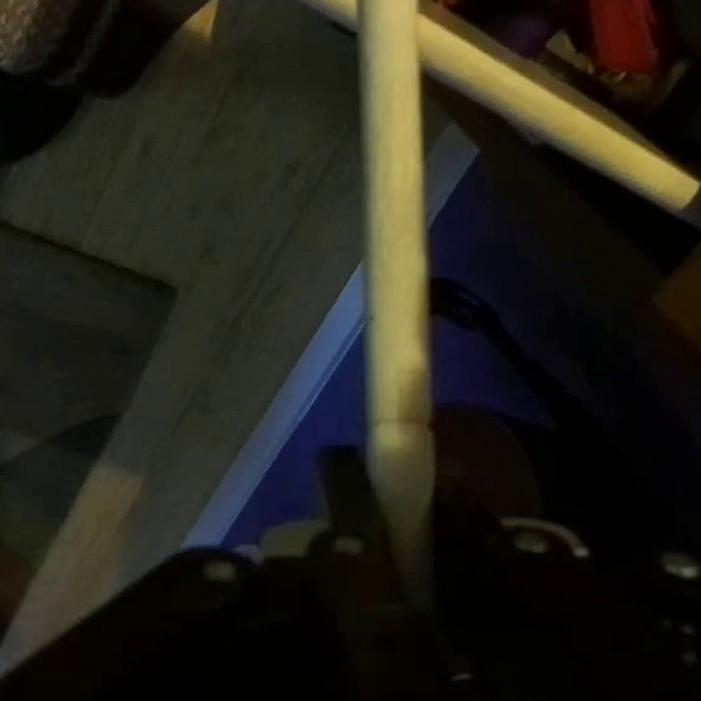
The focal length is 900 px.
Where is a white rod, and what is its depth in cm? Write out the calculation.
Position in the image: (392, 64)
Edge pixels: (368, 284), (427, 282)
Span in pixels = sqrt((427 - 368)^2 + (284 - 282)^2) = 59 px
Real span ≈ 1.0 cm
Depth = focal length * real span / span in pixels = 900 * 1.0 / 59 = 15.3 cm
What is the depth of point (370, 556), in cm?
12.5
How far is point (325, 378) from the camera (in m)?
1.306
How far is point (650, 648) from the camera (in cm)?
9.7
